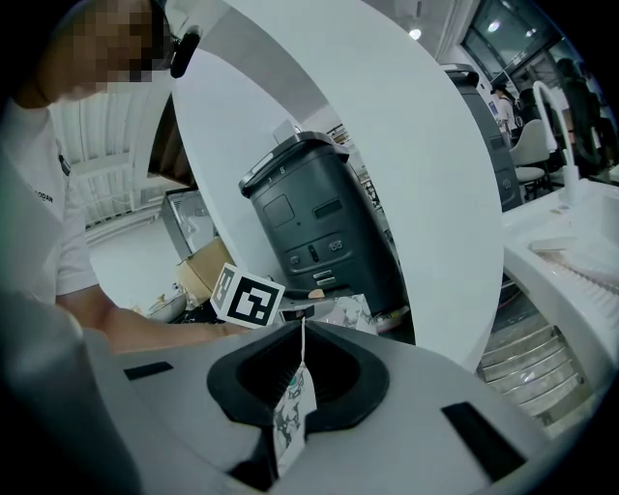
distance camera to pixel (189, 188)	140.0 centimetres
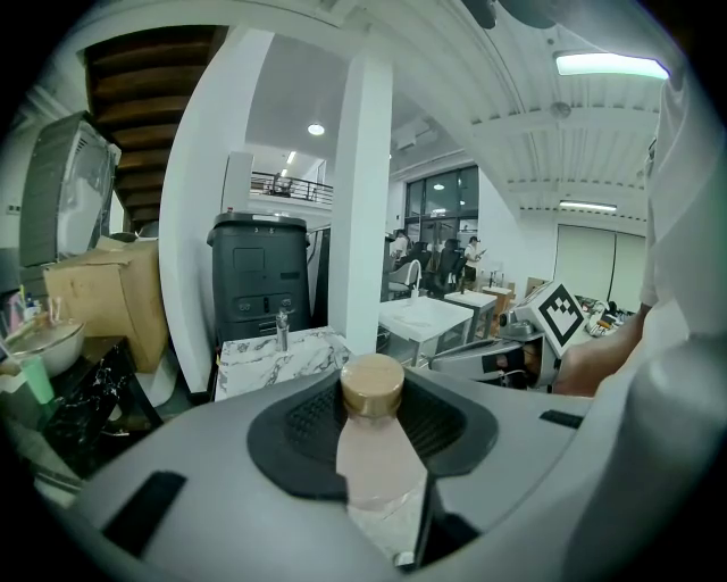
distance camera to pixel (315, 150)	474.1 centimetres
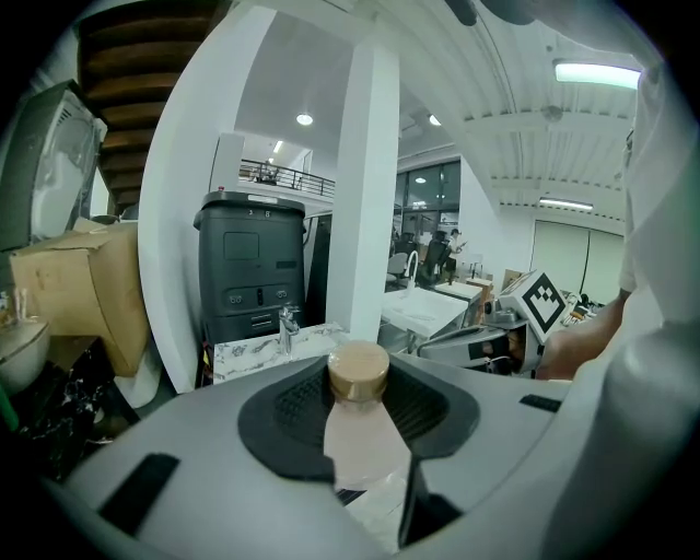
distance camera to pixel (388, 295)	121.0 centimetres
